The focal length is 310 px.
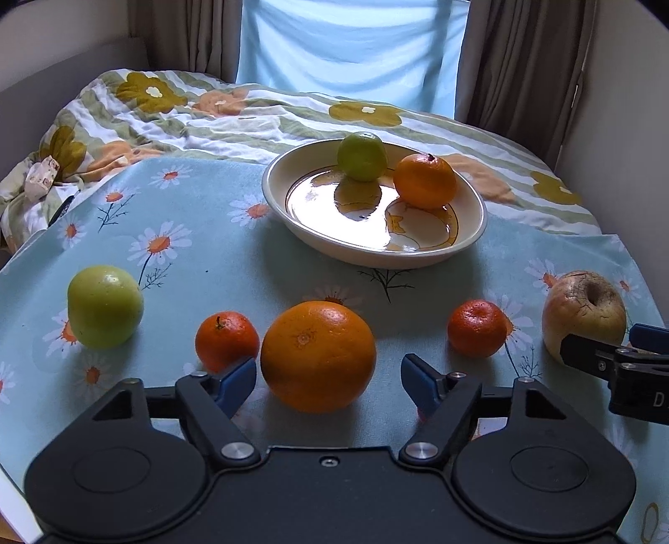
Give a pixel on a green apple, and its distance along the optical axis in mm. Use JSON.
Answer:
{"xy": [105, 306], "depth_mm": 152}

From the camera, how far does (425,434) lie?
68 millimetres

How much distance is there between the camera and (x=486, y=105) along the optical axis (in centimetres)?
113.1

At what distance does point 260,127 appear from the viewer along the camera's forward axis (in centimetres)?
87.5

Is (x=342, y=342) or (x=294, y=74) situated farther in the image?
(x=294, y=74)

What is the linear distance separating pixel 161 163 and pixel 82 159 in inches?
27.16

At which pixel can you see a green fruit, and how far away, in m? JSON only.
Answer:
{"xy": [362, 156], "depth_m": 0.284}

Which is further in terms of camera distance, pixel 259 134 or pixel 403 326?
pixel 259 134

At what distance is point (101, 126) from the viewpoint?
766 millimetres

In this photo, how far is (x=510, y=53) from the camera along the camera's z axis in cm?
88.2

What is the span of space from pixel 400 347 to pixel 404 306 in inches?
1.39

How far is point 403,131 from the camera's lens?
90.7 cm

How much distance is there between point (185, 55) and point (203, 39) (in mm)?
129

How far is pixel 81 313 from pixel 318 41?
1.618 meters

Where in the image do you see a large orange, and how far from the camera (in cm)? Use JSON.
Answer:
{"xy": [318, 356], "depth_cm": 13.4}

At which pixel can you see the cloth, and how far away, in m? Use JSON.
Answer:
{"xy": [188, 260], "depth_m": 0.234}

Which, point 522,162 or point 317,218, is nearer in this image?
point 317,218

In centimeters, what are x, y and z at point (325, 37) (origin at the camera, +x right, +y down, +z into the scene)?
(-2.2, -124.0, 115.8)

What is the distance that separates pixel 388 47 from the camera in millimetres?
1143

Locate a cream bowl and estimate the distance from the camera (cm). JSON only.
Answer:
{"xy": [477, 234], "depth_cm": 22.1}

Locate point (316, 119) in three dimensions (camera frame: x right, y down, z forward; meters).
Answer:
(-0.043, -0.568, 0.930)

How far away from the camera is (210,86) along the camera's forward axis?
116.0cm

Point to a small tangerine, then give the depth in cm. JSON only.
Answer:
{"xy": [226, 340], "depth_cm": 15.9}
